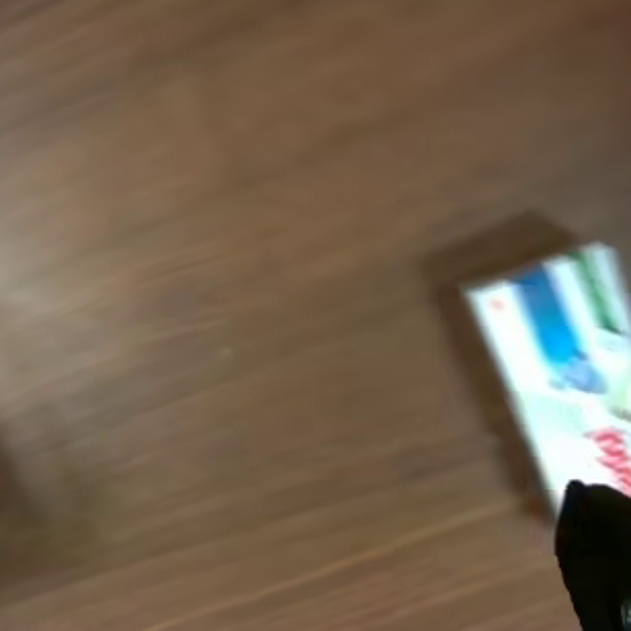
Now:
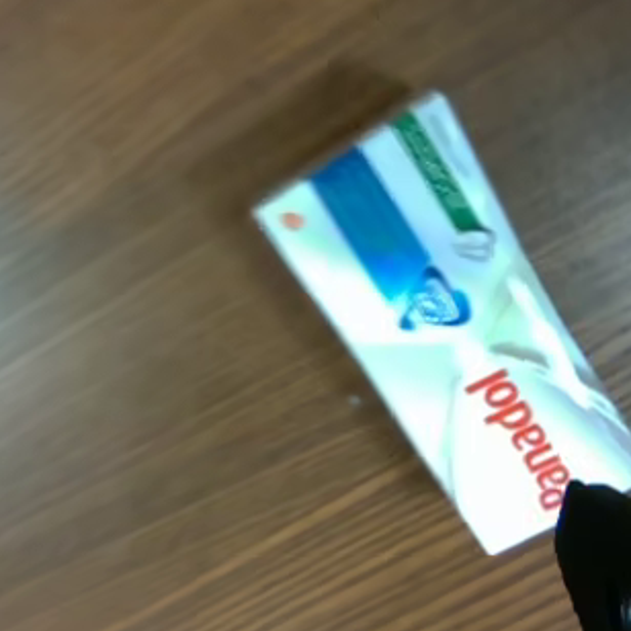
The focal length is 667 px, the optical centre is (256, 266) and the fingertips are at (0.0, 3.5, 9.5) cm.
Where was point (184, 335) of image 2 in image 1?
[389, 370]
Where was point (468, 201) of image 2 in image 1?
[614, 313]
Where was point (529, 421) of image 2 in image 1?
[628, 467]
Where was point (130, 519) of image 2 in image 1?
[311, 500]
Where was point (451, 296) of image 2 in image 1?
[590, 372]
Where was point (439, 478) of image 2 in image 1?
[557, 498]
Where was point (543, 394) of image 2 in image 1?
out of view
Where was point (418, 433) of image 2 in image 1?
[550, 462]
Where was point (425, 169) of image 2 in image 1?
[585, 287]
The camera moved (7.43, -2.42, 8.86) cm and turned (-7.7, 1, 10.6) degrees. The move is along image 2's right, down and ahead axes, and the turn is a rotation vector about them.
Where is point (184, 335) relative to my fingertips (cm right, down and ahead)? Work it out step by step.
Same point in image 1: (389, 370)
Lens distortion: small
Corrected for the turn = (389, 370) rotated by (7.7, -1, -10.6) degrees = (384, 255)
Parallax in x = 384 − 184 = 200 px
Pixels from centre = 384 − 256 = 128 px
Depth = (focal length × move right − pixels from centre × move ahead) / parallax = (667 × 7.43 − 128 × 8.86) / 200 = (4955.81 − 1134.08) / 200 = 3821.73 / 200 = 19.1 cm
Right of the camera = (x − centre x) × depth / focal length = (184 − 256) × 19.1 / 667 = -2.1 cm
Down from the camera = (y − centre y) × depth / focal length = (335 − 266) × 19.1 / 667 = 2.0 cm
From the fingertips = (right, down, depth) − fingertips = (-2.1, 2.0, 19.1) − (0.0, 3.5, 9.5) = (-2.1, -1.5, 9.6) cm
Between the fingers? no
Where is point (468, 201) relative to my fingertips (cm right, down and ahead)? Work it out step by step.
Same point in image 1: (614, 313)
Lens distortion: small
Corrected for the turn = (614, 313) rotated by (7.7, -1, -10.6) degrees = (596, 158)
Parallax in x = 596 − 468 = 128 px
Pixels from centre = 596 − 256 = 340 px
Depth = (focal length × move right − pixels from centre × move ahead) / parallax = (667 × 7.43 − 340 × 8.86) / 128 = (4955.81 − 3012.4) / 128 = 1943.41 / 128 = 15.2 cm
Right of the camera = (x − centre x) × depth / focal length = (468 − 256) × 15.2 / 667 = 4.8 cm
Down from the camera = (y − centre y) × depth / focal length = (201 − 266) × 15.2 / 667 = -1.5 cm
From the fingertips = (right, down, depth) − fingertips = (4.8, -1.5, 15.2) − (0.0, 3.5, 9.5) = (4.8, -5.0, 5.7) cm
Between the fingers? no
